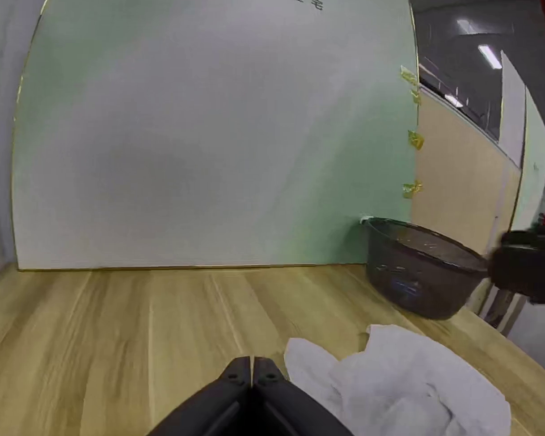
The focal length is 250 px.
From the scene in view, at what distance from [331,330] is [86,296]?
1.491 feet

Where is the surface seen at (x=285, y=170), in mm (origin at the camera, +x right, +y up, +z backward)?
(33, 115, -611)

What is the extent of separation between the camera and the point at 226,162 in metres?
0.55

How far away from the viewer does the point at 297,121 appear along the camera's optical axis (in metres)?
0.60

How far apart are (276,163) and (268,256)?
0.23m

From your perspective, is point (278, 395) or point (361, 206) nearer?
point (278, 395)

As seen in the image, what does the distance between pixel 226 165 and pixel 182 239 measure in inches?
7.50

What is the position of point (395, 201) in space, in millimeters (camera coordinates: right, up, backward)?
(410, 65, -794)

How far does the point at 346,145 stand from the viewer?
673mm

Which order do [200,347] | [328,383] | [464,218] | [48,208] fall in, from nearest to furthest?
[328,383] → [200,347] → [48,208] → [464,218]

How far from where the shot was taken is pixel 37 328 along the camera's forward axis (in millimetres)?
253

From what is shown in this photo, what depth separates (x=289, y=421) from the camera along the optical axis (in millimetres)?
60

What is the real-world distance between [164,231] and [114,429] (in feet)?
1.33

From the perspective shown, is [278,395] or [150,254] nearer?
[278,395]

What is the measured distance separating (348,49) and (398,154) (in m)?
0.36

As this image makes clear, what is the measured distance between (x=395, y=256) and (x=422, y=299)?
0.396 feet

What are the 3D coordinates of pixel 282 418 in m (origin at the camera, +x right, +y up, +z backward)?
(0.004, -0.062, -0.062)

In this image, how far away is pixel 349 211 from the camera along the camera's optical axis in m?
0.72

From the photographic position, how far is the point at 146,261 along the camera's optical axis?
19.94 inches

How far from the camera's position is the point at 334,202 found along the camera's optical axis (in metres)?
0.69

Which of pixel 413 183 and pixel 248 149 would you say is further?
pixel 413 183

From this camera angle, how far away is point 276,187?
0.61m

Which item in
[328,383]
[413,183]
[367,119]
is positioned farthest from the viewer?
[413,183]
